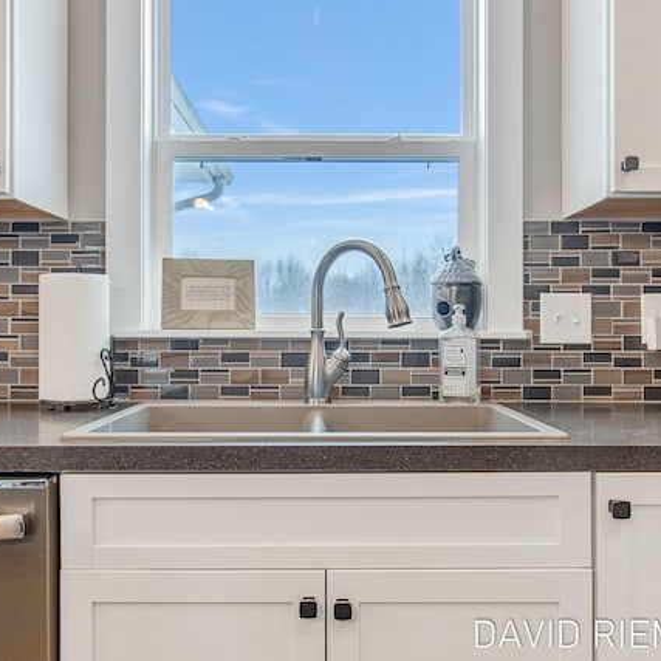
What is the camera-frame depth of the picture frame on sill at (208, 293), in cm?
172.9
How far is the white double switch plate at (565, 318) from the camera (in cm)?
168.2
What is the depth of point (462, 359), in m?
1.590
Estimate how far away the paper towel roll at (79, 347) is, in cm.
152.7
